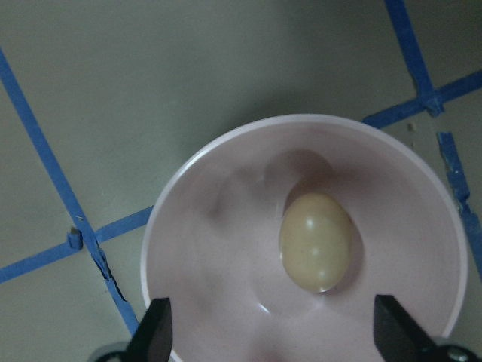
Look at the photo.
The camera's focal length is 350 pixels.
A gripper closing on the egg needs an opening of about 3.9 centimetres.
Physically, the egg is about 5.5 centimetres in length.
